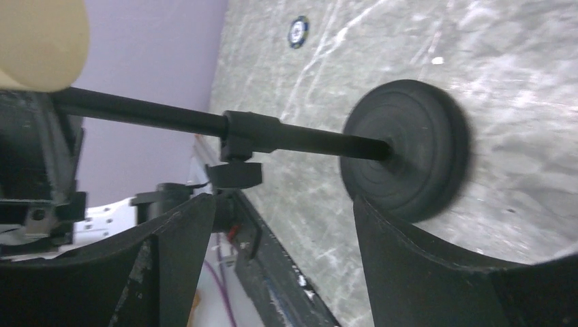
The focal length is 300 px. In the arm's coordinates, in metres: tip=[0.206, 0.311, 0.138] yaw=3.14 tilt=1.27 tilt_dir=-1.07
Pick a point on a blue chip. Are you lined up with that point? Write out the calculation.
Blue chip: at (300, 25)
Going straight down, the gripper lands at: (421, 198)
Offset right in the picture ≈ -0.159 m
Offset up in the picture ≈ 0.215 m
Picture right, in the arm's axes = (cos(yaw), sin(yaw)) = (cos(3.14), sin(3.14)) = (-1.000, 0.002)
Picture up, in the arm's axes = (-sin(yaw), cos(yaw)) = (-0.002, -1.000)
Move = offset right × picture right + offset up × picture up = -0.159 × (-1.000, 0.002) + 0.215 × (-0.002, -1.000) = (0.159, -0.215) m
Target = tip + move = (0.206, 0.311) + (0.159, -0.215) = (0.365, 0.096) m
Length of the move = √(0.159² + (-0.215)²) = 0.267 m
Lined up (within 0.02 m)? 0.267 ≥ 0.02, so no
